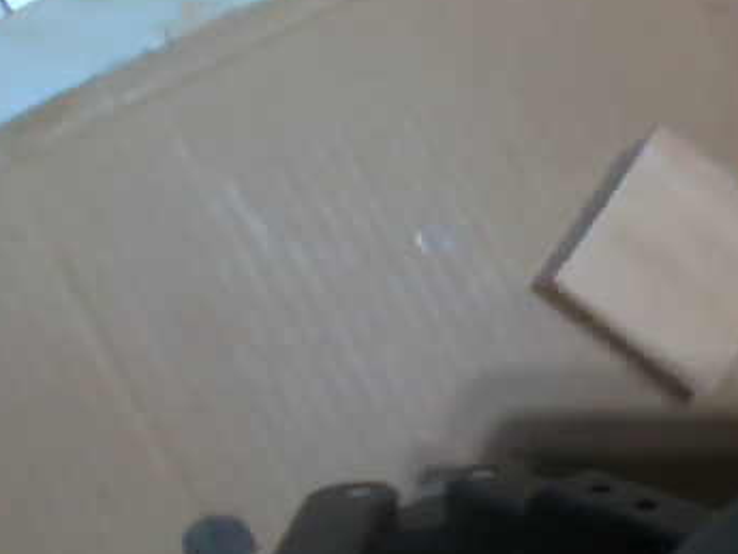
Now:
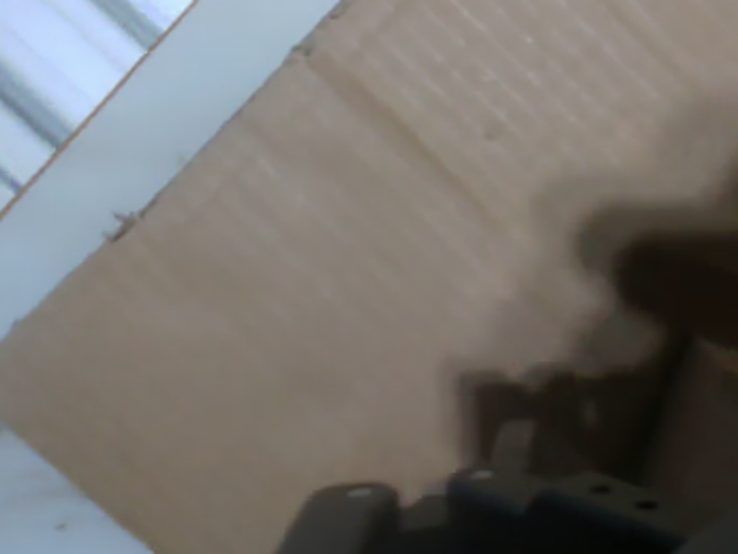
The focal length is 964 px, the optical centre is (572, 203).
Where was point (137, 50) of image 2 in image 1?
out of view
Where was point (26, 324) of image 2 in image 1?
out of view
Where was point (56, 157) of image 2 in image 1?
out of view
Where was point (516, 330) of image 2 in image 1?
out of view
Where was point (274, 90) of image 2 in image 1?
out of view
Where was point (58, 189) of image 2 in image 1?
out of view
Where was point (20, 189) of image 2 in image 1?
out of view
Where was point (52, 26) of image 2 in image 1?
out of view
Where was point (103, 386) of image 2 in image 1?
out of view
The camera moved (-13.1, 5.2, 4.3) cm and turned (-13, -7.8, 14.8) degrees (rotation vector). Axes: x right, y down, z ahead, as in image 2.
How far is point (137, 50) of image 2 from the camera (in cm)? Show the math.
Same point in image 1: out of view, so can't triangulate
Estimated depth ~ 30.9 cm
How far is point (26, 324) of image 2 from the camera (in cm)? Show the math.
Same point in image 1: out of view, so can't triangulate
Estimated depth ~ 30.2 cm
